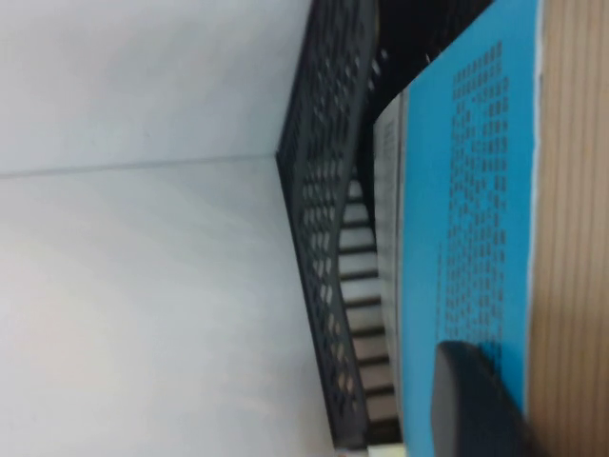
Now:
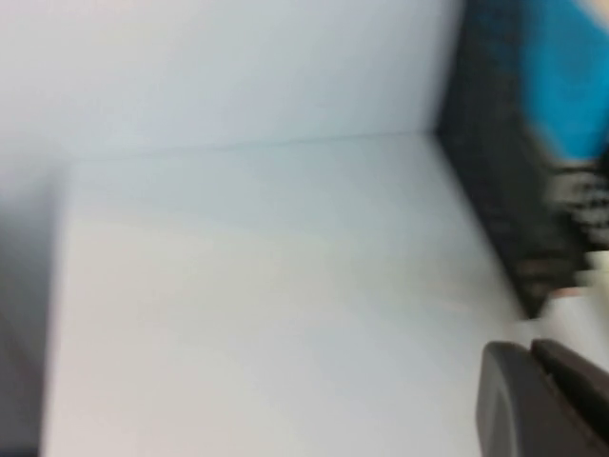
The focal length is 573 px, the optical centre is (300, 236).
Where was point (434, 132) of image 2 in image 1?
[275, 169]
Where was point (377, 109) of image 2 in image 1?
[207, 146]
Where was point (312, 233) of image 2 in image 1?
[115, 305]
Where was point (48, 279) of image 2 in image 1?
out of view
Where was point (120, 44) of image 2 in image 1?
out of view
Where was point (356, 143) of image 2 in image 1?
[186, 176]
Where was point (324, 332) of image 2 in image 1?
[109, 439]
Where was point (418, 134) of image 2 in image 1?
[259, 166]
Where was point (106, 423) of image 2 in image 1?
out of view
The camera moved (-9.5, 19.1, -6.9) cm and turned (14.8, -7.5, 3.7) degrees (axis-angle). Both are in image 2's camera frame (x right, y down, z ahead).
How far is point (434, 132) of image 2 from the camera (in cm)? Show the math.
Same point in image 1: (275, 169)
Lens distortion: small
Corrected for the turn = (275, 169) rotated by (-14.8, 7.5, -3.7) degrees = (351, 317)
Disparity in y = 317 − 132 = 185 px
Pixels from centre = 317 − 236 = 81 px
Depth = (focal length × move down − pixels from centre × move ahead) ÷ disparity = (573 × 19.1 − 81 × (-6.9)) ÷ 185 = (10944.3 − (-558.9)) ÷ 185 = 11503.2 ÷ 185 = 62.2 cm
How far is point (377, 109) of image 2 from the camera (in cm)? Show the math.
Same point in image 1: (207, 146)
Lens distortion: small
Corrected for the turn = (207, 146) rotated by (-14.8, 7.5, -3.7) degrees = (283, 299)
Disparity in y = 299 − 109 = 190 px
Pixels from centre = 299 − 236 = 63 px
Depth = (focal length × move down − pixels from centre × move ahead) ÷ disparity = (573 × 19.1 − 63 × (-6.9)) ÷ 190 = (10944.3 − (-434.7)) ÷ 190 = 11379 ÷ 190 = 59.9 cm
